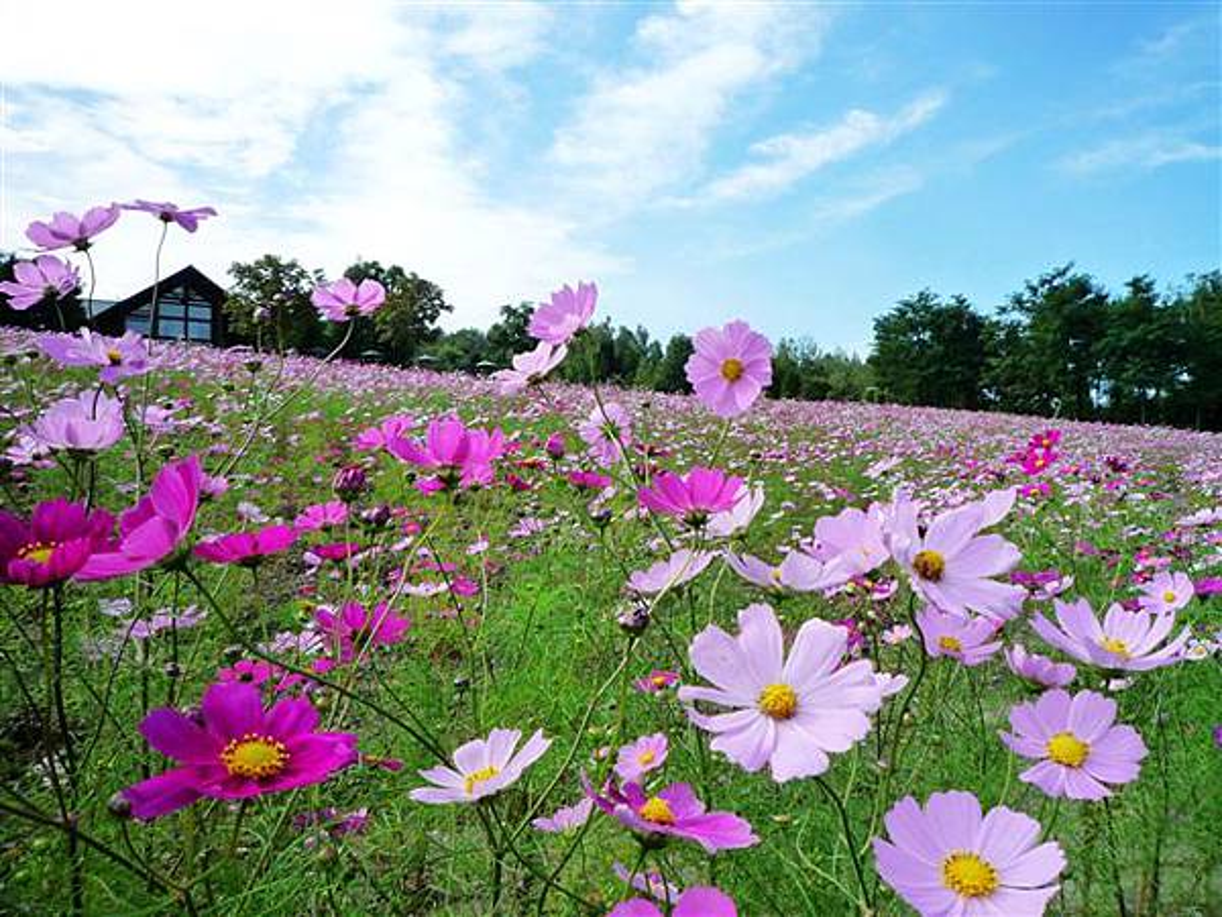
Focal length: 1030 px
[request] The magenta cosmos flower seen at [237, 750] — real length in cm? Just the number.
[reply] 7.5
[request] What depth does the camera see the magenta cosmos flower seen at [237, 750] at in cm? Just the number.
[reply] 32.2
